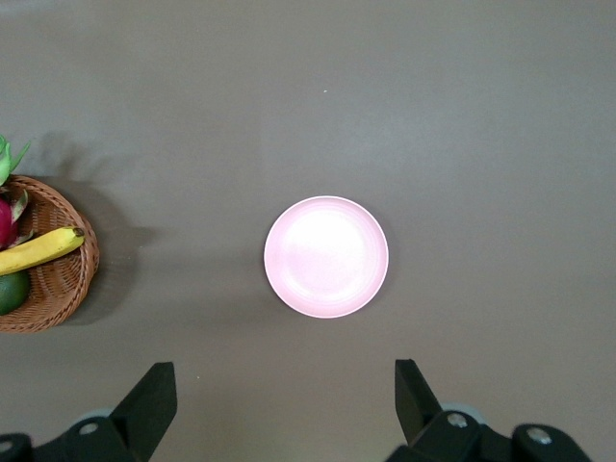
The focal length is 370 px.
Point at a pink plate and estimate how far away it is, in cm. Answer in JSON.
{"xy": [326, 256], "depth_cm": 60.9}
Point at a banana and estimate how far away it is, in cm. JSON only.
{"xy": [38, 252], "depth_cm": 53.6}
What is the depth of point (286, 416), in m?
0.647
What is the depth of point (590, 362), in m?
0.623
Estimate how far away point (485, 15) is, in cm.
56.8
